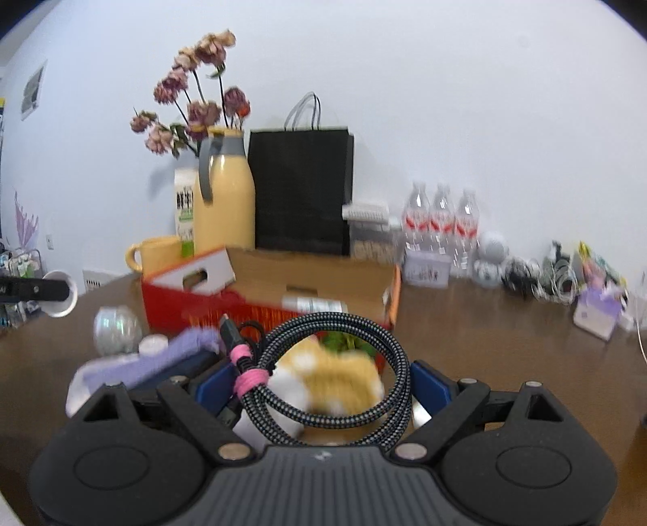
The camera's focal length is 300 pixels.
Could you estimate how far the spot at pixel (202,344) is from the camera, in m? 0.267
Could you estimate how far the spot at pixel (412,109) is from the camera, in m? 0.632
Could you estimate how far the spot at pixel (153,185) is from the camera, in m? 0.871
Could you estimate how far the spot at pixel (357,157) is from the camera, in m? 0.710
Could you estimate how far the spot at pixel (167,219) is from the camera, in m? 0.899
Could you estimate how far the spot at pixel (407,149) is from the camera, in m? 0.672
